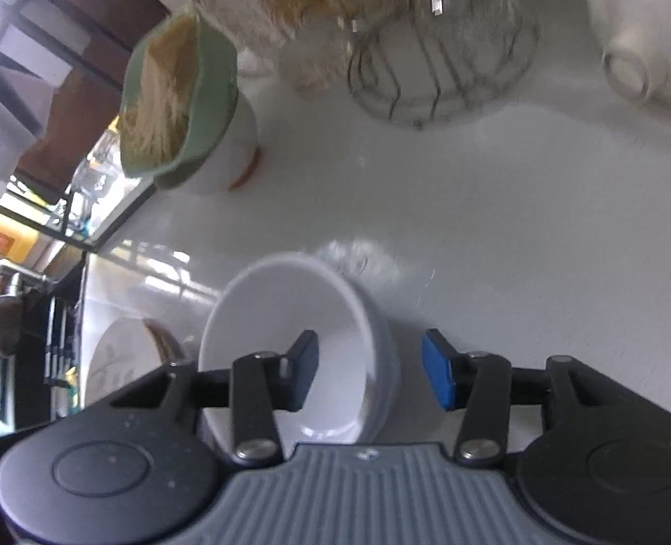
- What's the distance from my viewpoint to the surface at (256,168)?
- 0.35 m
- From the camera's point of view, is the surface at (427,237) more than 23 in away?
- no
